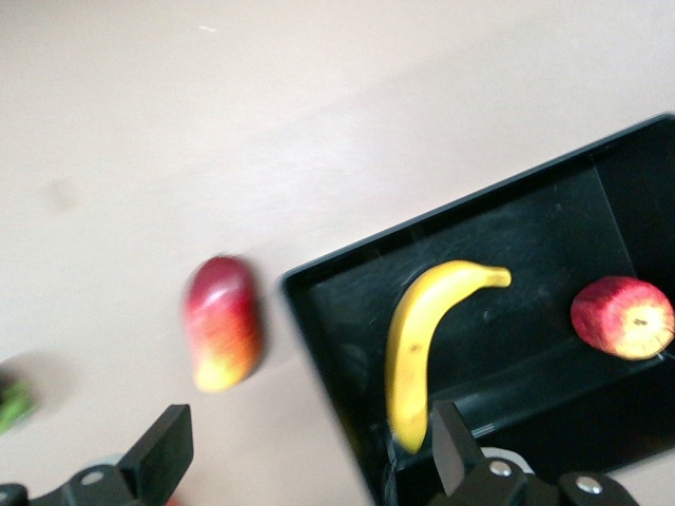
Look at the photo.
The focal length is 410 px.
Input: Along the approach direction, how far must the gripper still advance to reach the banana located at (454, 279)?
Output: 17.8 centimetres
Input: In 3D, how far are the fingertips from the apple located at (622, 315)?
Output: 29.7 centimetres
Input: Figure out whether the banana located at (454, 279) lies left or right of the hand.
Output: right
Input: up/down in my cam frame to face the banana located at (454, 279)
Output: up
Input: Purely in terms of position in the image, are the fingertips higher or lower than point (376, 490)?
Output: higher
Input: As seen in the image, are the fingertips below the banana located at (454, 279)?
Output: yes
